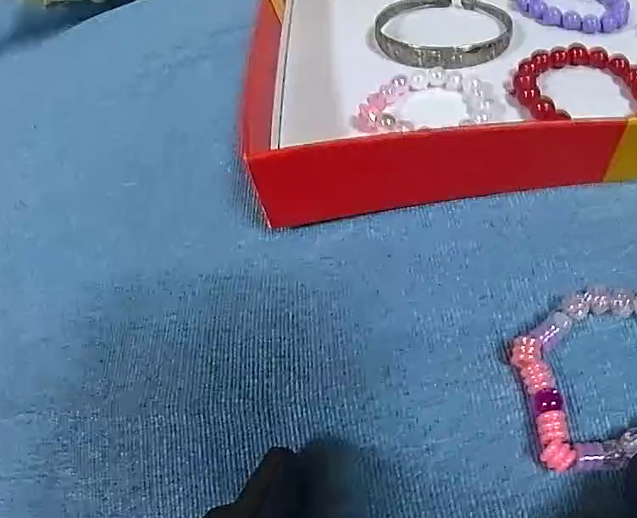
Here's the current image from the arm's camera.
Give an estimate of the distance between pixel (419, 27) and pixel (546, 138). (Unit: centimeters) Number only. 11.8
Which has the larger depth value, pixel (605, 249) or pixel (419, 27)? pixel (419, 27)
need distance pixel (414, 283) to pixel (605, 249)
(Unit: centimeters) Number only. 5.9
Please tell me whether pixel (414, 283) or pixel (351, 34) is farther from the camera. pixel (351, 34)
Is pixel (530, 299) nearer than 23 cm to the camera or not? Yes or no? yes
